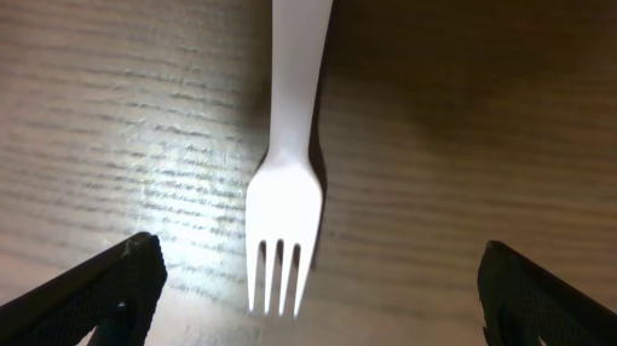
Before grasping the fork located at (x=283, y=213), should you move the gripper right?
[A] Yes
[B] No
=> B
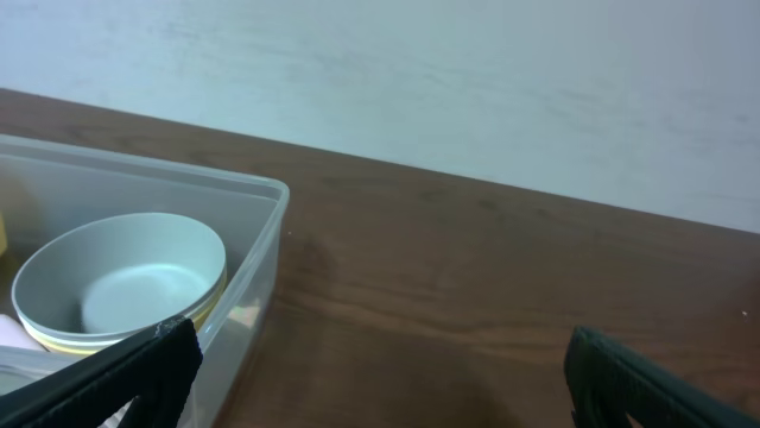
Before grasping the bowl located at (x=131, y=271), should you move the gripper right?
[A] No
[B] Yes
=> A
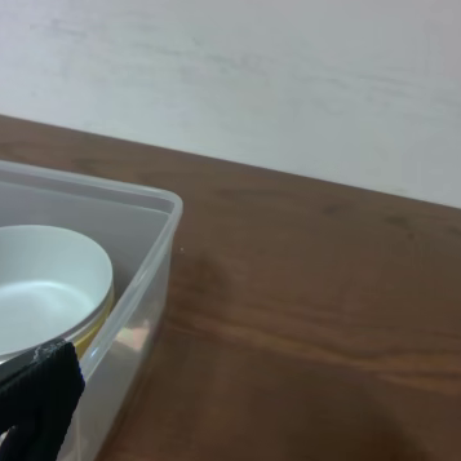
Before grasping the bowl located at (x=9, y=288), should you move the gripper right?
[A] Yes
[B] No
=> B
